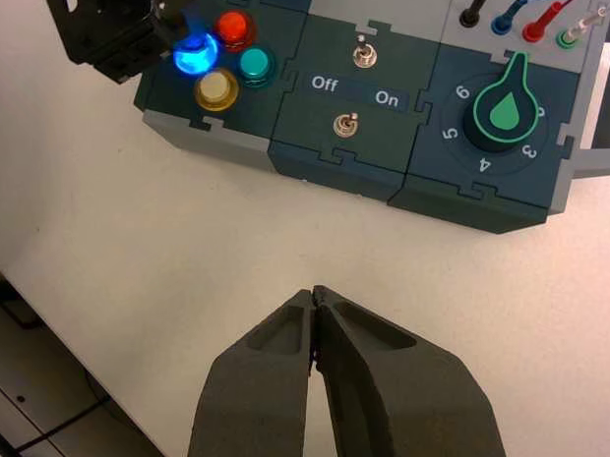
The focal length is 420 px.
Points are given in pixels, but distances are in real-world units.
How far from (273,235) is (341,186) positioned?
8.0cm

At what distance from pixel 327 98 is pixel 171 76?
0.119 metres

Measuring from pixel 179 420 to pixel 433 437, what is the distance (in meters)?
0.359

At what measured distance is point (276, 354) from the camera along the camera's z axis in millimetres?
86

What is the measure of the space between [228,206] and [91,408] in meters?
0.344

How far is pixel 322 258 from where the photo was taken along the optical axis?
380mm

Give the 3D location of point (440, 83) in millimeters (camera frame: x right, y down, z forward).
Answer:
(96, -104, 303)

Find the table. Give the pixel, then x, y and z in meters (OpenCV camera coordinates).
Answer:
[168,258], at (-0.128, 0.029, 0.386)

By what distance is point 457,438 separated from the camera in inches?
2.78

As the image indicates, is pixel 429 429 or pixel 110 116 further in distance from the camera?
pixel 110 116

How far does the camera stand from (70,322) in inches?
15.15

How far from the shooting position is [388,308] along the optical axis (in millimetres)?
374

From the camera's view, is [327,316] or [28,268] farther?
[28,268]

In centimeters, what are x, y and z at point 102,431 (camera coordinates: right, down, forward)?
(-24.6, 24.9, 49.3)

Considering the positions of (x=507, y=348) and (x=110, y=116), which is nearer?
(x=507, y=348)

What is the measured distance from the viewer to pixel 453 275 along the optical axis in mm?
374

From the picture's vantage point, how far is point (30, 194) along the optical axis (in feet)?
1.307

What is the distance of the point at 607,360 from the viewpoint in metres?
0.363
